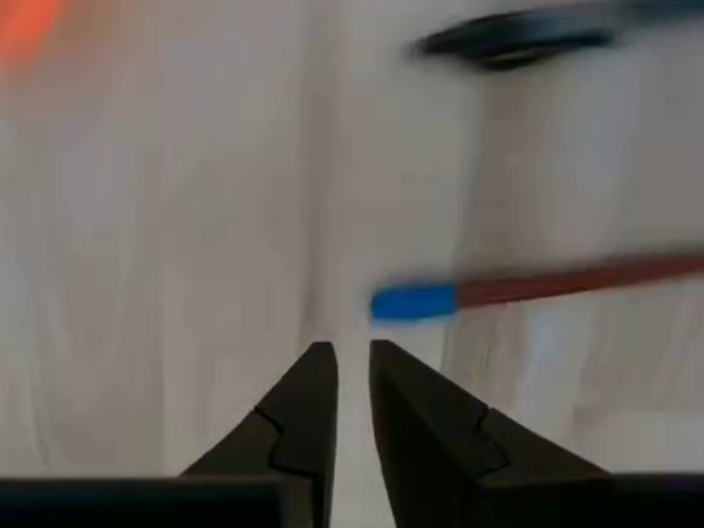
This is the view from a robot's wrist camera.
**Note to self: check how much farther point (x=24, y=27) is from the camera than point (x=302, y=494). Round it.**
Approx. 11 cm.

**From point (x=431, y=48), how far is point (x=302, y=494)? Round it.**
Approx. 14 cm.

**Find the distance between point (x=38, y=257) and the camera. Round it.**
Approx. 17 cm.

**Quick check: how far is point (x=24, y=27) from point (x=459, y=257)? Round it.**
Approx. 15 cm.

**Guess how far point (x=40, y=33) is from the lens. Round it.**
Approx. 15 cm.

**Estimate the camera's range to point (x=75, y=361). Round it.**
Approx. 18 cm.

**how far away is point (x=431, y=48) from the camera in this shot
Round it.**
Approx. 16 cm.

